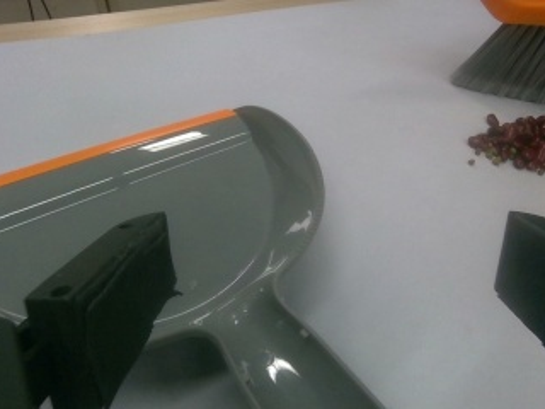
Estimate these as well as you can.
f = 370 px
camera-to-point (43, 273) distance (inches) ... 6.5
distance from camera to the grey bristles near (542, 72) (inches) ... 11.8
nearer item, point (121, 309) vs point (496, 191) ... point (121, 309)
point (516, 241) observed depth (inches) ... 3.1
